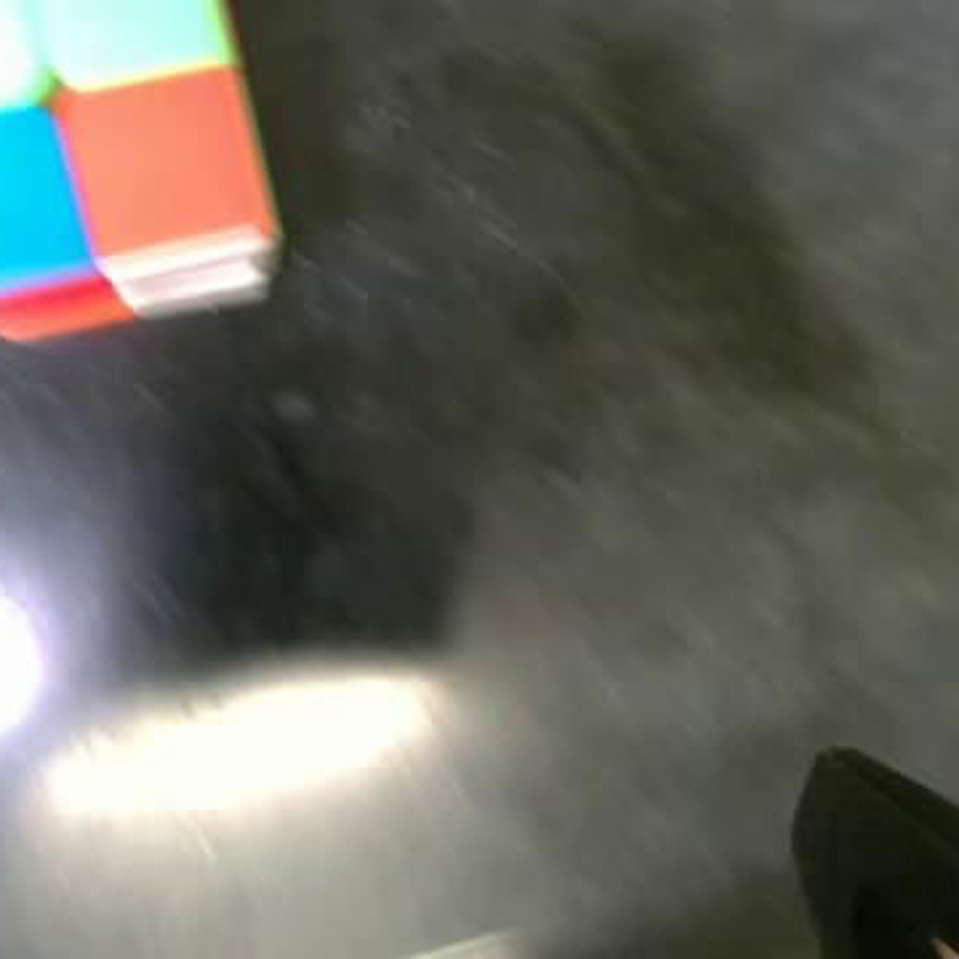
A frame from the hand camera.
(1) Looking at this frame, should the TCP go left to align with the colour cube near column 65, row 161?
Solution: yes
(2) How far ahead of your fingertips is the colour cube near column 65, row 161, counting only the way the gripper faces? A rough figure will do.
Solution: 2 inches
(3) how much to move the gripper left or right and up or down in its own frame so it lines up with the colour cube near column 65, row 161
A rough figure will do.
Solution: 2 inches to the left, then 2 inches up
